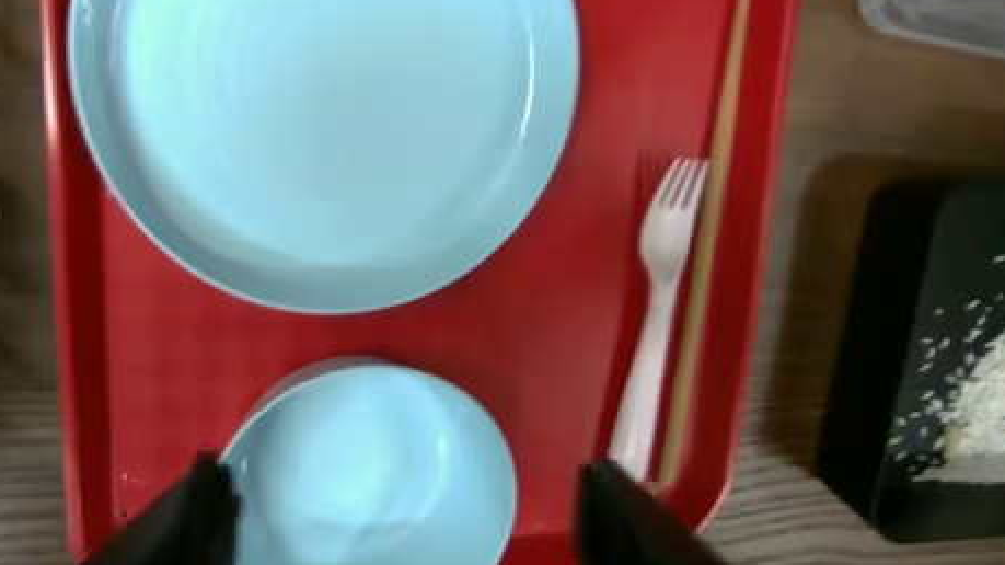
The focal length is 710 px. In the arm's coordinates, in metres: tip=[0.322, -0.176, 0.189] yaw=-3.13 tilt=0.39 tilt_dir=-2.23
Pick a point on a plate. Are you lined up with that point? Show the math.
Plate: pixel (322, 25)
Spot straight below the gripper: (285, 259)
Offset right in the picture ≈ 0.016 m
Offset up in the picture ≈ 0.090 m
Picture right, in the arm's axes = (cos(yaw), sin(yaw)) = (cos(-3.13), sin(-3.13)) = (-1.000, -0.012)
Picture up, in the arm's axes = (-sin(yaw), cos(yaw)) = (0.012, -1.000)
Move = offset right × picture right + offset up × picture up = 0.016 × (-1.000, -0.012) + 0.090 × (0.012, -1.000) = (-0.015, -0.090) m
Target = tip + move = (0.322, -0.176) + (-0.015, -0.090) = (0.307, -0.266) m
Length of the move = √((-0.015)² + (-0.090)²) = 0.091 m
Lined up (within 0.02 m)? 0.091 ≥ 0.02, so no
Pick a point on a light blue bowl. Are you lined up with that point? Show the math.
Light blue bowl: pixel (371, 463)
Spot straight below the gripper: (285, 259)
Offset right in the picture ≈ 0.036 m
Offset up in the picture ≈ -0.092 m
Picture right, in the arm's axes = (cos(yaw), sin(yaw)) = (cos(-3.13), sin(-3.13)) = (-1.000, -0.012)
Picture up, in the arm's axes = (-sin(yaw), cos(yaw)) = (0.012, -1.000)
Move = offset right × picture right + offset up × picture up = 0.036 × (-1.000, -0.012) + (-0.092) × (0.012, -1.000) = (-0.037, 0.092) m
Target = tip + move = (0.322, -0.176) + (-0.037, 0.092) = (0.285, -0.084) m
Length of the move = √((-0.037)² + 0.092²) = 0.099 m
Lined up (within 0.02 m)? 0.099 ≥ 0.02, so no
